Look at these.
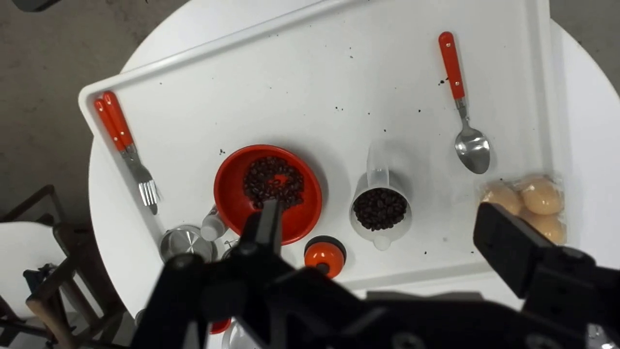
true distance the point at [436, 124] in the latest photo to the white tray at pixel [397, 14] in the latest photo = 155 mm.
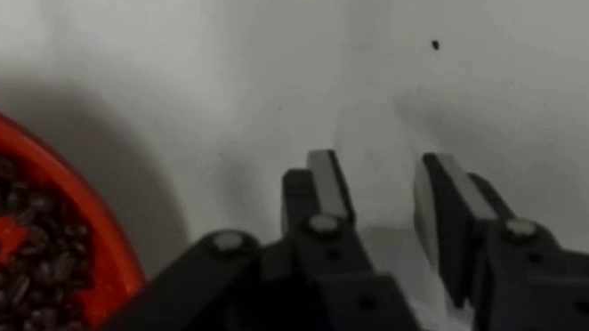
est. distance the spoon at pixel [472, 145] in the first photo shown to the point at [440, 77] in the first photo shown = 102 mm.
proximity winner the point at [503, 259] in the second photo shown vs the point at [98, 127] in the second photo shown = The point at [503, 259] in the second photo shown.
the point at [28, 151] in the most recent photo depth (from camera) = 189 mm.
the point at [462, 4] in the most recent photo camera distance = 222 mm.
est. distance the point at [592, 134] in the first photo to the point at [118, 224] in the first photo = 781 mm.
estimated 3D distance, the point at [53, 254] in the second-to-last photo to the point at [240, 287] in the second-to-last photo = 1452 mm.
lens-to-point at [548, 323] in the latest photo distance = 100 mm.
